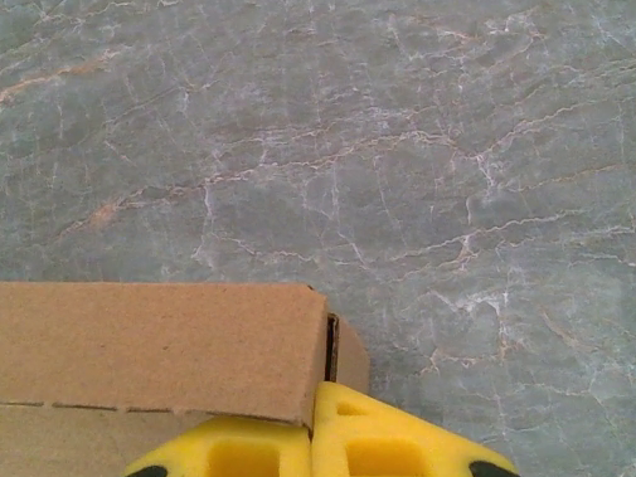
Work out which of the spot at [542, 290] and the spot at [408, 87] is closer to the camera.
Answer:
spot at [542, 290]
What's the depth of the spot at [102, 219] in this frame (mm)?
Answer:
273
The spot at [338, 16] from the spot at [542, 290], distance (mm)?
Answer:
189
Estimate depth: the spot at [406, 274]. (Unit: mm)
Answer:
244
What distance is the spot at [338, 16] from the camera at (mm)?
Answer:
286
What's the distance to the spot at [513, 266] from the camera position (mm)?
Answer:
238
